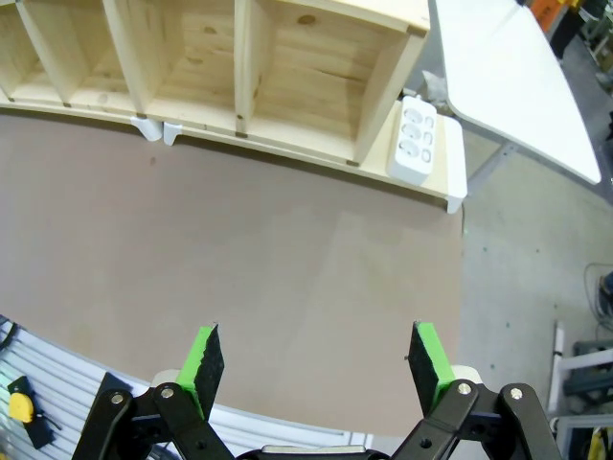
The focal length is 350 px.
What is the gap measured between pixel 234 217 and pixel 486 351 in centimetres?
152.6

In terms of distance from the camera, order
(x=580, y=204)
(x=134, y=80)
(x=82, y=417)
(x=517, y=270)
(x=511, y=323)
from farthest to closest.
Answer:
(x=580, y=204)
(x=517, y=270)
(x=511, y=323)
(x=82, y=417)
(x=134, y=80)

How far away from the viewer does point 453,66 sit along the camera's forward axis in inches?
33.45

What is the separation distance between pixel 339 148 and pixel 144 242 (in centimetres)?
35.6

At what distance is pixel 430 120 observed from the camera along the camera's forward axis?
59.7 centimetres

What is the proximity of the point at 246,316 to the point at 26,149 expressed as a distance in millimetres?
590

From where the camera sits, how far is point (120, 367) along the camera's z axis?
0.44 m

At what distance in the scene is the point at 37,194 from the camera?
0.52 metres

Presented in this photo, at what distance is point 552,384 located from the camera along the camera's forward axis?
1.48 metres

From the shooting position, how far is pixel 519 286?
1687 millimetres

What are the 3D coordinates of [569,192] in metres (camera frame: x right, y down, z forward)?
(1.976, -0.341, 2.070)

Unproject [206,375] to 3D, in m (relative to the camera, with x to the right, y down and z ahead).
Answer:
(-0.035, 0.048, 0.111)

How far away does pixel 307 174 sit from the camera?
612 millimetres

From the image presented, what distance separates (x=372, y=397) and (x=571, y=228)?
2297 mm

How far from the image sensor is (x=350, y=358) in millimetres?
504

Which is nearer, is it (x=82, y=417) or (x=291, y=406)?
(x=291, y=406)

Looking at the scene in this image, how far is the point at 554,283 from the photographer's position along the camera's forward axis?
1.74 m

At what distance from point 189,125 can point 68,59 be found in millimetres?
292

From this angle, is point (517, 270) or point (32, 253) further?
point (517, 270)

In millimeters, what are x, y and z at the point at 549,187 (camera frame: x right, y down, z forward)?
(1725, -356, 2032)

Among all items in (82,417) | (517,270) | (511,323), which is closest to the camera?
(82,417)

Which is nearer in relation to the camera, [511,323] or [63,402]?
[63,402]

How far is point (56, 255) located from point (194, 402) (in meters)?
0.55
